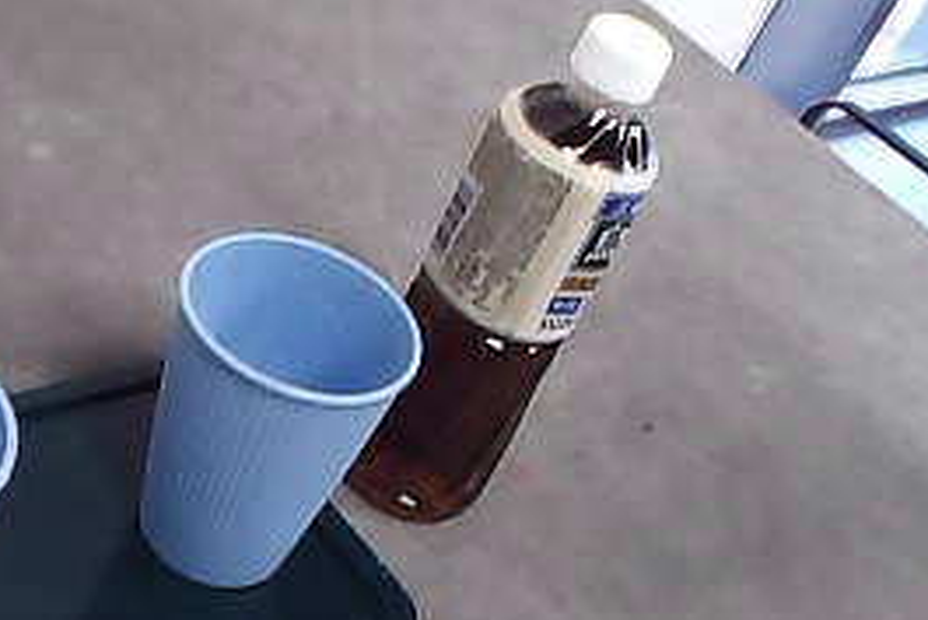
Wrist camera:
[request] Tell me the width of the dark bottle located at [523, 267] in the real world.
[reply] 6.3 centimetres
